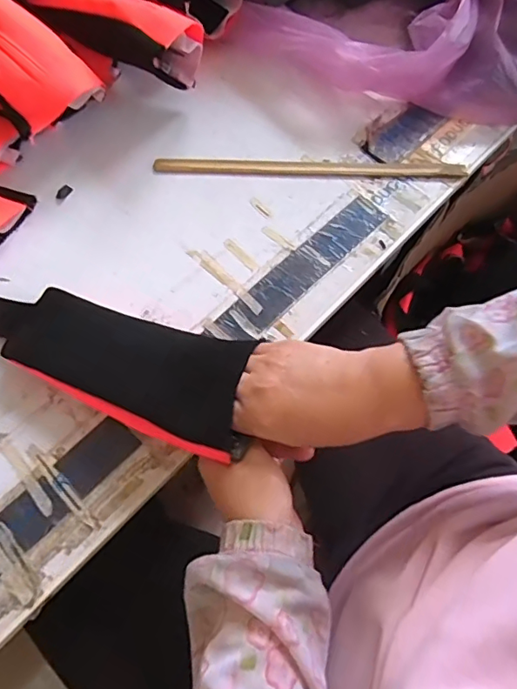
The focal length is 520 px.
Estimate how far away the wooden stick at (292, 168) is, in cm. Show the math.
Opposite edges: (153, 165), (468, 172)
Physical size ~ 34.7 cm
Size in the image = sqrt((468 - 153)**2 + (172 - 165)**2) = 315 px
Depth = focal length * physical size / size in the image = 520 * 34.7 / 315 = 57.3 cm
